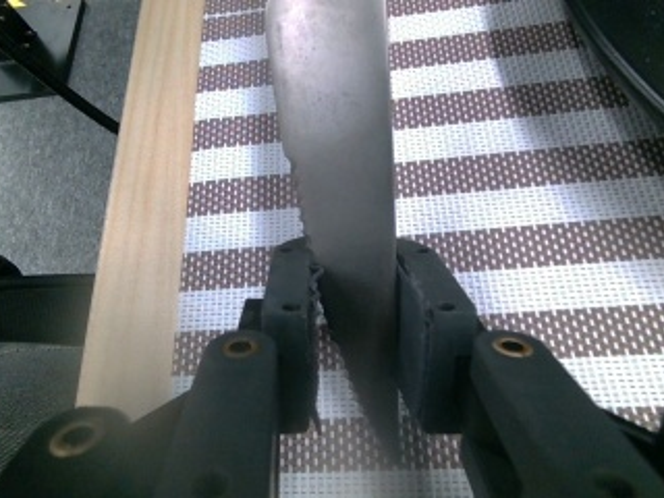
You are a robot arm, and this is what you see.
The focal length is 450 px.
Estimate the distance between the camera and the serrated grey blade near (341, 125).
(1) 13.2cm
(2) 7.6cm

2

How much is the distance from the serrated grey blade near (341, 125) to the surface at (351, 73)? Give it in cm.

0.8cm

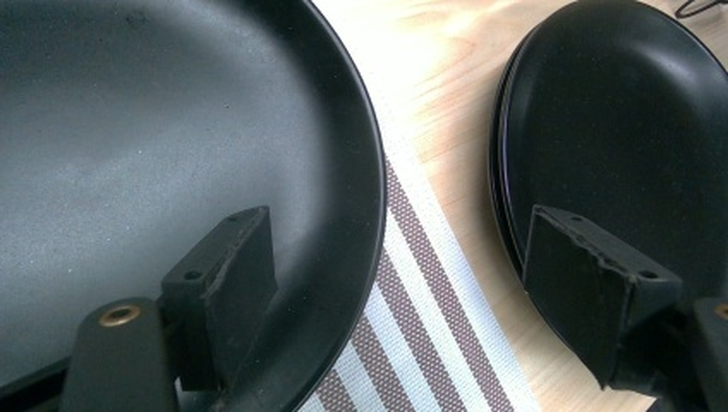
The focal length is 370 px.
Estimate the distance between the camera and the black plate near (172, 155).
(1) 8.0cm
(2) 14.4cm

2

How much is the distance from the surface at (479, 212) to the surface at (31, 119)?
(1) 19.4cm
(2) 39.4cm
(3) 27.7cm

1

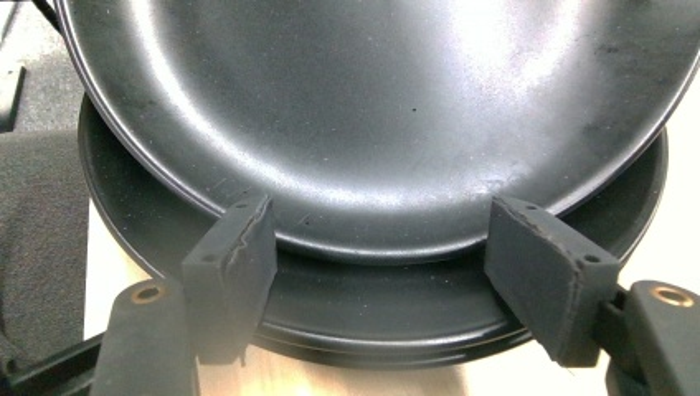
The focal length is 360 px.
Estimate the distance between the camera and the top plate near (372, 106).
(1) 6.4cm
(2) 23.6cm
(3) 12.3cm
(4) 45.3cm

3

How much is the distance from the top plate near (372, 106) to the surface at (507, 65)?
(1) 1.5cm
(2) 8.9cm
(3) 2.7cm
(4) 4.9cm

4

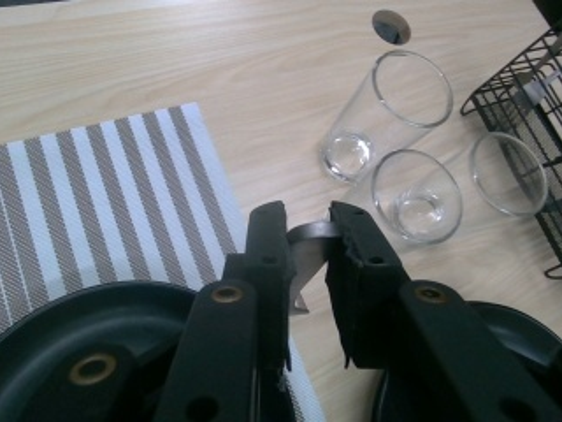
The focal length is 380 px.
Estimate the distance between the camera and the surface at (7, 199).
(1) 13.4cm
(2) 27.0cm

2

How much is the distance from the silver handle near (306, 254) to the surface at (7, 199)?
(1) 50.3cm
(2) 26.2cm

2

